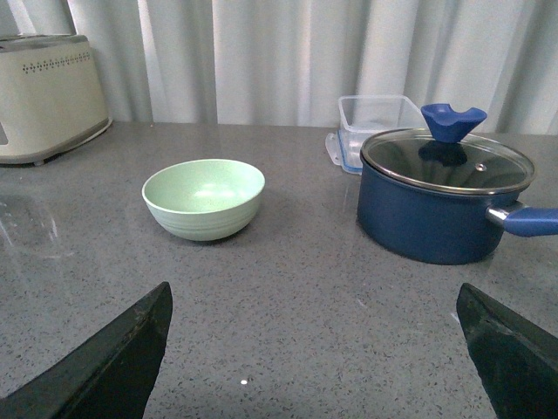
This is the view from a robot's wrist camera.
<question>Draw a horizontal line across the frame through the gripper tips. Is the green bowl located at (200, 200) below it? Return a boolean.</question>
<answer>False.</answer>
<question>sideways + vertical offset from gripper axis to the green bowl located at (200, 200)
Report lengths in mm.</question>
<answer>Left 109 mm, down 138 mm.</answer>
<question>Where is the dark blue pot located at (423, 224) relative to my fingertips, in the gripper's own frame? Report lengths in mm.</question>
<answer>Right 131 mm, down 108 mm, forward 211 mm.</answer>
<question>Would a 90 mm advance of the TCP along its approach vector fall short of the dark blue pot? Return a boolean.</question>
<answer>True</answer>
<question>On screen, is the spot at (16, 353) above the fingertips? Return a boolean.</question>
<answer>False.</answer>
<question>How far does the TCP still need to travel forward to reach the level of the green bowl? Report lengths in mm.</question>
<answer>Approximately 317 mm.</answer>
